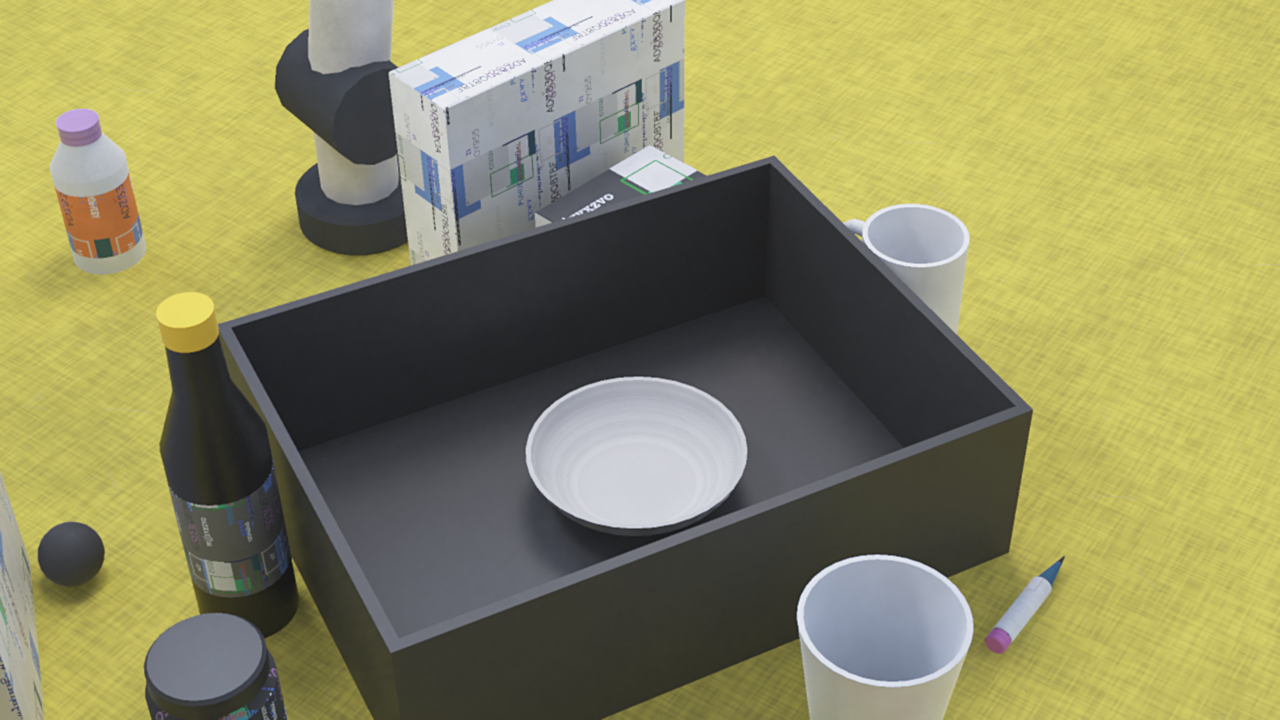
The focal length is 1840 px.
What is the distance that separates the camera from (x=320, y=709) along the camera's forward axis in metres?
1.060

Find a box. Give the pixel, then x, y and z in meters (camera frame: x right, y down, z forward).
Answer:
(533, 115), at (-0.075, -0.172, 1.291)

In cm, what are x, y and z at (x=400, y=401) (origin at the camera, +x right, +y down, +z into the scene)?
(-16.2, 2.8, 123.9)

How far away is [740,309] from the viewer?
4.374 feet

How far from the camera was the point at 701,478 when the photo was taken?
119.0 centimetres

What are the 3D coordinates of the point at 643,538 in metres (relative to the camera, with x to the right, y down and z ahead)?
(0.002, 0.113, 1.158)

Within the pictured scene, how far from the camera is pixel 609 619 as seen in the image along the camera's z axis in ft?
3.288

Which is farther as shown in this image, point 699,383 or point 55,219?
point 55,219

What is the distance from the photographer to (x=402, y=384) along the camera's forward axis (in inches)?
48.47

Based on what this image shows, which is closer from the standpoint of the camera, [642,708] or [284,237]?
[642,708]

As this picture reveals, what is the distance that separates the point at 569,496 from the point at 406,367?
5.75 inches

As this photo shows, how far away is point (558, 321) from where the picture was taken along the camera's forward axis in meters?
1.264

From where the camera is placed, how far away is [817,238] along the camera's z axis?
1240mm

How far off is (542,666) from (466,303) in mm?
304

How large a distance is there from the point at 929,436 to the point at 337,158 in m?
0.489

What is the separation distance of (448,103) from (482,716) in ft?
1.433

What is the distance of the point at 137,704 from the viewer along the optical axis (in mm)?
1064
